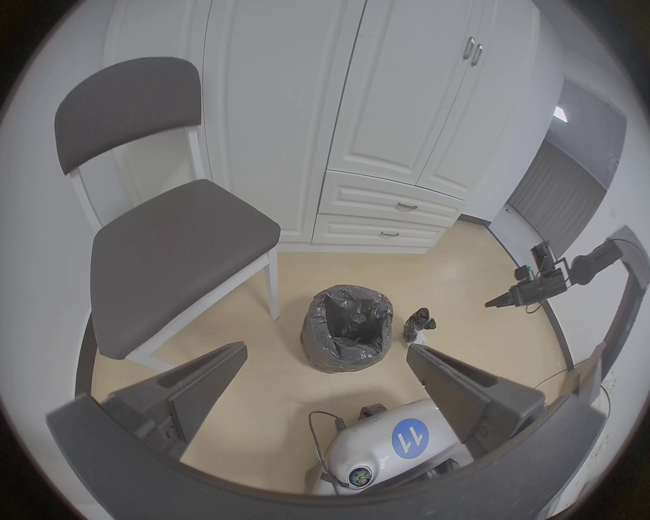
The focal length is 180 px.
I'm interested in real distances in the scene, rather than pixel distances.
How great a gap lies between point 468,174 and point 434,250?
0.639 meters

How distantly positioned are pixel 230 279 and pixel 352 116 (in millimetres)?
565

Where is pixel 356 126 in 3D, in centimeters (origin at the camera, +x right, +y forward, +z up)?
(10.2, 46.9, 42.6)

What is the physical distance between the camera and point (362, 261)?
94.6 centimetres

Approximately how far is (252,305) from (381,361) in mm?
558

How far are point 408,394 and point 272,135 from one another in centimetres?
102.0

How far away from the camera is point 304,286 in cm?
77.5

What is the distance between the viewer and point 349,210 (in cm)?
72.0

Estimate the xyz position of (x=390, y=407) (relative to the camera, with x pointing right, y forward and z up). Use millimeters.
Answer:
(239, 491, -534)

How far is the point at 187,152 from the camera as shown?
416 mm

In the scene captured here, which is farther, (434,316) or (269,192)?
(434,316)

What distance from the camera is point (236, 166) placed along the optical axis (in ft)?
1.652

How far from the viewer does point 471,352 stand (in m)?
0.665

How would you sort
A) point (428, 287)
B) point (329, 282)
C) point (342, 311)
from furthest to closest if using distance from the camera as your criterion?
point (428, 287) > point (329, 282) > point (342, 311)

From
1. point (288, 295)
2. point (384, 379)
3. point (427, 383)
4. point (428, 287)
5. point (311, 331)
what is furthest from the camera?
point (428, 287)

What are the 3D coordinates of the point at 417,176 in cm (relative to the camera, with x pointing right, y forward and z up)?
(39.1, 63.5, 34.9)

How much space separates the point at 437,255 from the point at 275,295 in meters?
1.158

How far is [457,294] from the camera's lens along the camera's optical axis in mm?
919

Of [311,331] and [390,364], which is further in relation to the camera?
[390,364]

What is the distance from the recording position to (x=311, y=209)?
69.6 cm

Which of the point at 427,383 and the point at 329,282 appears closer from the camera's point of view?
the point at 427,383

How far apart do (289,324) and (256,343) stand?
0.145m

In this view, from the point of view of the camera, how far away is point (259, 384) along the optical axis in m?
0.483
